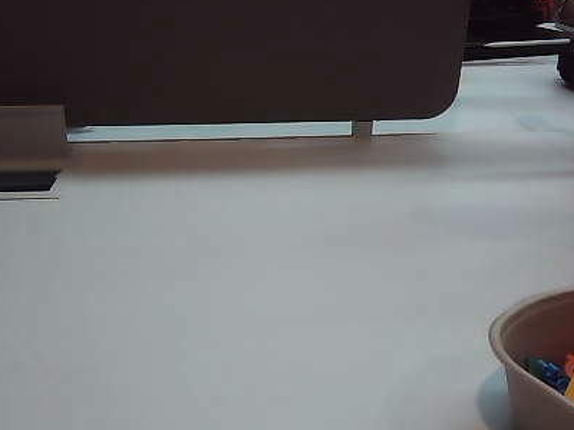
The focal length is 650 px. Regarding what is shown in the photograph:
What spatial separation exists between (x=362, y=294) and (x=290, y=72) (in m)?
0.333

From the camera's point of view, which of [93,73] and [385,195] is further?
[93,73]

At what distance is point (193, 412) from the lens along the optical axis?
336 millimetres

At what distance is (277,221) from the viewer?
0.544 meters

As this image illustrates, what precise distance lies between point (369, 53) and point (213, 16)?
0.549 ft

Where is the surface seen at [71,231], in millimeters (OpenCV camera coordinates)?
(-174, 13, 524)

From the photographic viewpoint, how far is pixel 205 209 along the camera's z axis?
0.564 meters

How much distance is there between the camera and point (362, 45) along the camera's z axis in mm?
695

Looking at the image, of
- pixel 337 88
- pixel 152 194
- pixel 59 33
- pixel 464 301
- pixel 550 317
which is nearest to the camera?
pixel 550 317

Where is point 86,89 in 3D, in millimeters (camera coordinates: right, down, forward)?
(-209, -131, 687)

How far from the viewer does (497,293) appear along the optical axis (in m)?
0.446

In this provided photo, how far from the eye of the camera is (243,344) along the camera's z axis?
1.277 ft

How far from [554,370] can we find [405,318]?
10.3cm

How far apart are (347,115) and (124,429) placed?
0.483 meters

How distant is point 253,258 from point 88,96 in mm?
317

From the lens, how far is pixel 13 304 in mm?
426

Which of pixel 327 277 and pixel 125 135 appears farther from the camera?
pixel 125 135

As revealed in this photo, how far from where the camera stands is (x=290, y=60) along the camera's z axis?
0.695 metres

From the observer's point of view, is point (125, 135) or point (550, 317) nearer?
point (550, 317)

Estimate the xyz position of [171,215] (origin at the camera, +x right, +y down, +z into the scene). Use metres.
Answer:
(-0.098, 0.001, 0.554)

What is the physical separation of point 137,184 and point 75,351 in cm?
26.1

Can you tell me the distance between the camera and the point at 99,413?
334 millimetres

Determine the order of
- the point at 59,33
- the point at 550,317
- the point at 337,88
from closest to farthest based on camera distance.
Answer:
the point at 550,317 → the point at 59,33 → the point at 337,88
